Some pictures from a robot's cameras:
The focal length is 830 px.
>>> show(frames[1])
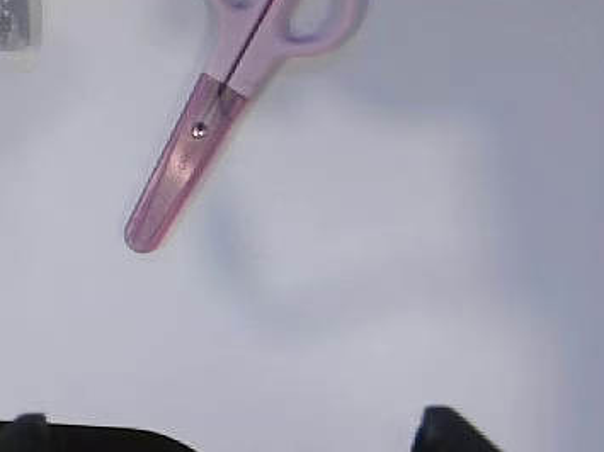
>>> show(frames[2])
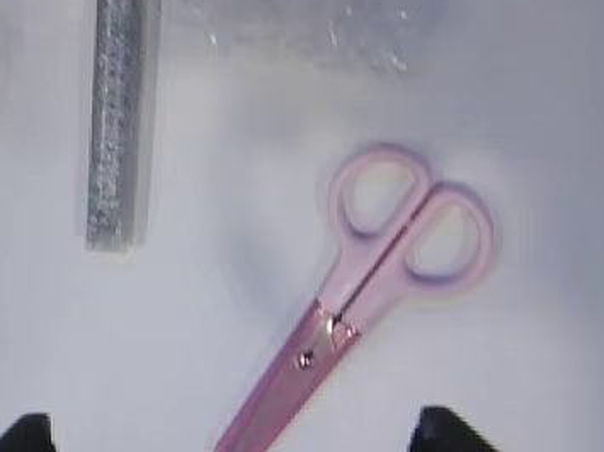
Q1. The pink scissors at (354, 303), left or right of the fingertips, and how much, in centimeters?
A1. right: 4.3

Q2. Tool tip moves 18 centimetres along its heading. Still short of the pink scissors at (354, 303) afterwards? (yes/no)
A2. No.

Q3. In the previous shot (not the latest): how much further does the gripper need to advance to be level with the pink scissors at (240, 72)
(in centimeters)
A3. 18.3

